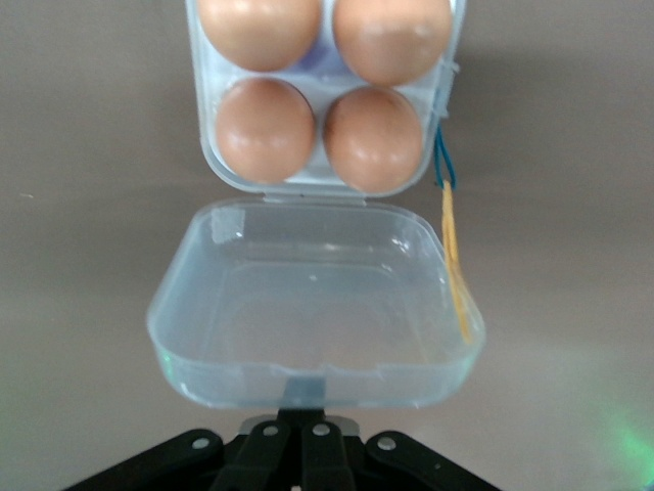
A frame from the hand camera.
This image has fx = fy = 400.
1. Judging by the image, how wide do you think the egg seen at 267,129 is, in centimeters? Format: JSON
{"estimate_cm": 4.0}
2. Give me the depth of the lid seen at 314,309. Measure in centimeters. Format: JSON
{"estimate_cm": 20.7}
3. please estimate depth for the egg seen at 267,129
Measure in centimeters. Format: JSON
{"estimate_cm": 15.2}
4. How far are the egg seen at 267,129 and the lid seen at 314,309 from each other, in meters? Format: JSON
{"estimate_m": 0.096}
